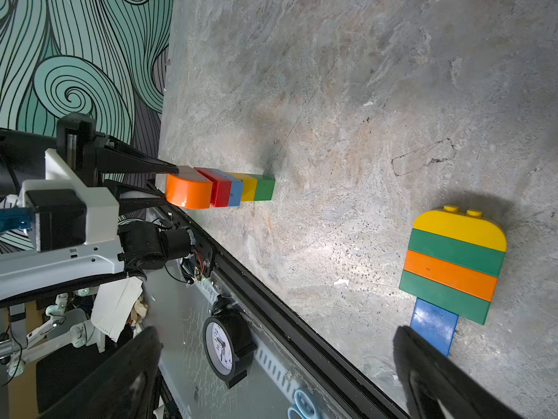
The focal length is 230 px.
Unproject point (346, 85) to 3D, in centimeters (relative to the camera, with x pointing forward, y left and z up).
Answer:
(29.0, -8.2, 14.1)

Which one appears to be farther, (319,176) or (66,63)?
(66,63)

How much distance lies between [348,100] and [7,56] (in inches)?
26.96

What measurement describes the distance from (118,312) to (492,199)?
3.185ft

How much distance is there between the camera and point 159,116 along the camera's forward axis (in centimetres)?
69.6

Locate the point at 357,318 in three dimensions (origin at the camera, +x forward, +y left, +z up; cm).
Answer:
(29.4, -9.6, -12.5)

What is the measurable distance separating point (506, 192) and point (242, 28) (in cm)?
43.2

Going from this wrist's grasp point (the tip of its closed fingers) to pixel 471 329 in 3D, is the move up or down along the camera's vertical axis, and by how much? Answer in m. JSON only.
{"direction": "down", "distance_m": 0.053}

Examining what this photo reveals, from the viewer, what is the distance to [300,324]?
352 millimetres

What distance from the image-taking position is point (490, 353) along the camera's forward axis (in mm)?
214

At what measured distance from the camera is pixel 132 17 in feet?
1.86

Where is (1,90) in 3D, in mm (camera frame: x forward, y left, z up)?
(474, 584, 232)

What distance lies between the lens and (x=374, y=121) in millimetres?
271

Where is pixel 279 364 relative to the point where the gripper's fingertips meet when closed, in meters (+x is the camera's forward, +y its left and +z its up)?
(0.285, -0.003, -0.181)

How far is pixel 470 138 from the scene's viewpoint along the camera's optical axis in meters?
0.22

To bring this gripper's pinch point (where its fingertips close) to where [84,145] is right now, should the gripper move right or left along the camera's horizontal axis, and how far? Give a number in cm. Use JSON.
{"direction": "left", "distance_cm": 17.5}

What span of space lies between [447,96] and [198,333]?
603 millimetres

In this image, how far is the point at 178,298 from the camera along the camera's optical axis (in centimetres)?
61.7

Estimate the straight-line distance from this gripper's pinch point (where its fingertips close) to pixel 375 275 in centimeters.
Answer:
21.6

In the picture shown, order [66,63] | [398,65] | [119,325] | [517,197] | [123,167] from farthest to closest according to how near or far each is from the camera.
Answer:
[119,325], [66,63], [398,65], [123,167], [517,197]

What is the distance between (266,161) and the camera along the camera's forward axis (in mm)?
384

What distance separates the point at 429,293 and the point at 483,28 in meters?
0.22

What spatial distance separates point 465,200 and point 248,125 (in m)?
0.32

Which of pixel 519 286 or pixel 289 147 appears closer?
pixel 519 286

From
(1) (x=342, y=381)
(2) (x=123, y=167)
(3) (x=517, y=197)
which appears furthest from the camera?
(1) (x=342, y=381)

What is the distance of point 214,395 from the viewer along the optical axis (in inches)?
20.38

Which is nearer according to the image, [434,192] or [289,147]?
[434,192]
